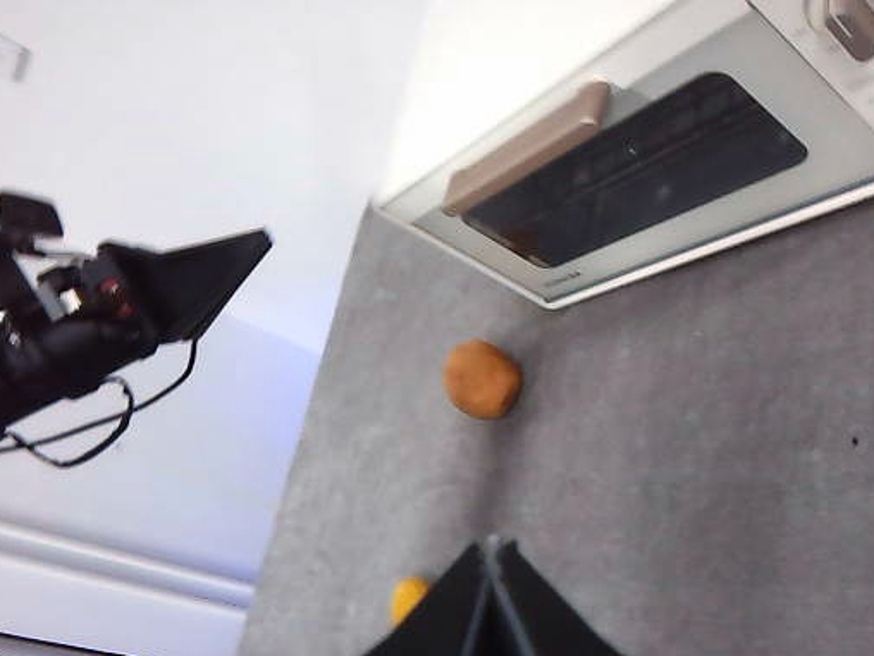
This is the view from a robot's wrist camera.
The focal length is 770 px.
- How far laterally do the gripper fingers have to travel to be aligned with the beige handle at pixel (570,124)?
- 39 millimetres to the right.
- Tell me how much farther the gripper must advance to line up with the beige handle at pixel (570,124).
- 316 millimetres.
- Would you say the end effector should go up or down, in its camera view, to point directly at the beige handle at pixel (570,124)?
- Up.
